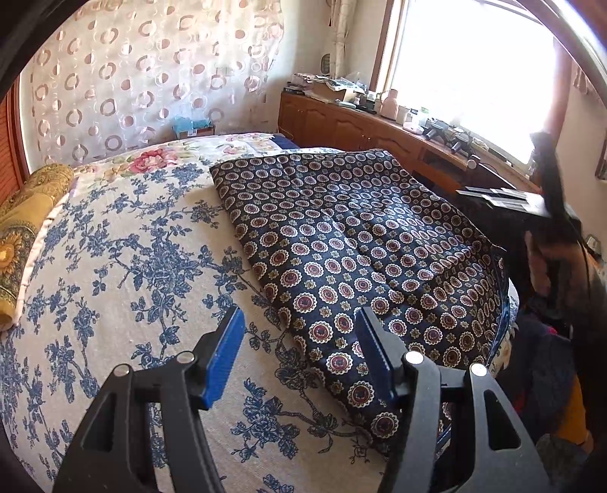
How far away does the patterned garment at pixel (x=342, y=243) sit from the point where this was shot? Maybe 22.1 cm.
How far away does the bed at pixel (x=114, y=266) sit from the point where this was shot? Maybe 17.2 cm.
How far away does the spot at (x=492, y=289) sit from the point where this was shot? Maybe 20.2 cm.
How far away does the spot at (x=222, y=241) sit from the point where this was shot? Maybe 22.2 cm.
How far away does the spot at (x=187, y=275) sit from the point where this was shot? Maybe 18.5 cm.
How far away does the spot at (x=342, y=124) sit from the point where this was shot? Maybe 147.5 cm.
